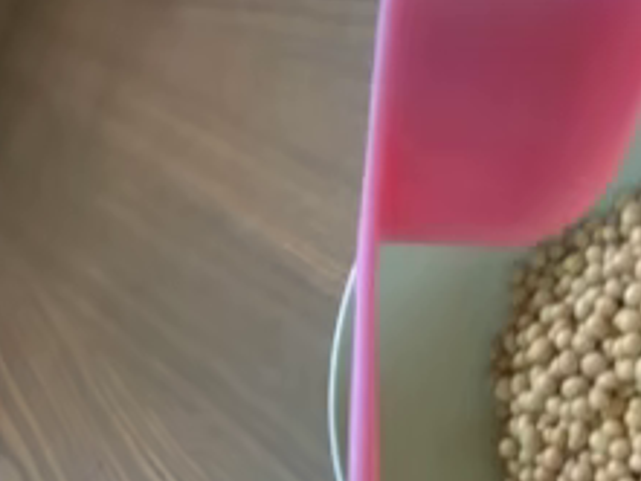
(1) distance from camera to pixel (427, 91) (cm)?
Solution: 10.4
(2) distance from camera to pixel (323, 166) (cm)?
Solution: 48.9
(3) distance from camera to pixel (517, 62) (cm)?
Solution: 10.4
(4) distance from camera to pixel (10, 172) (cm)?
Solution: 81.0
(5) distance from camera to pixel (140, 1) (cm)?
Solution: 71.0
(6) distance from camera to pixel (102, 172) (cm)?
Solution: 67.7
